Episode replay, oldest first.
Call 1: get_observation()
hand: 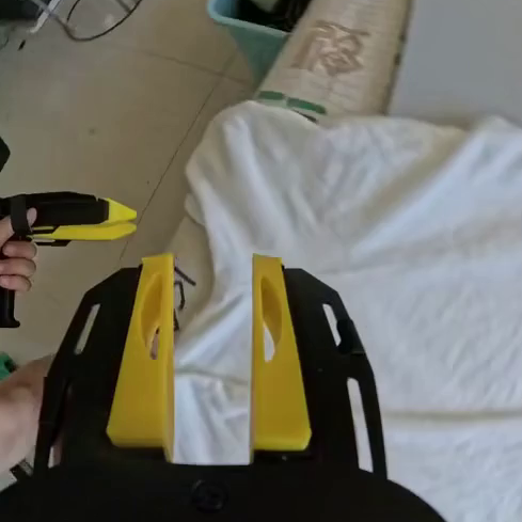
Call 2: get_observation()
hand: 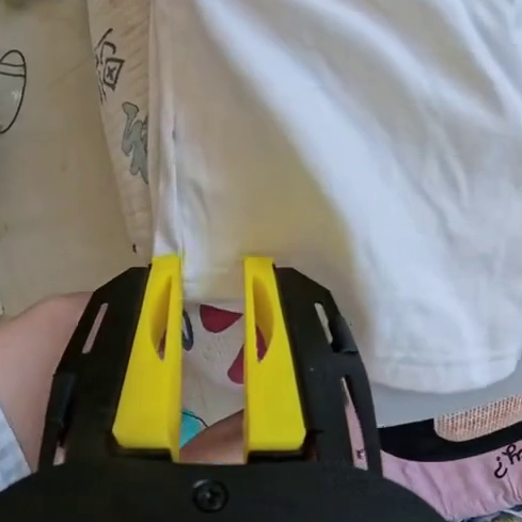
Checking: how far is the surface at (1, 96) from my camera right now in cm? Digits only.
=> 89.9
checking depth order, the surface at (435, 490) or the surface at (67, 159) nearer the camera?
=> surface at (435, 490)
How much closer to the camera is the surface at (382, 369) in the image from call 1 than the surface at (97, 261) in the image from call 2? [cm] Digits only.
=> 66.9
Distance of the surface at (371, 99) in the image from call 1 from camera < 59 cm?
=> yes
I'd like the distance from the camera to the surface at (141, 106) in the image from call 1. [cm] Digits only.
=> 80.3
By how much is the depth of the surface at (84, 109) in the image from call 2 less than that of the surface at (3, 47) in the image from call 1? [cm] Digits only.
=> 14.2
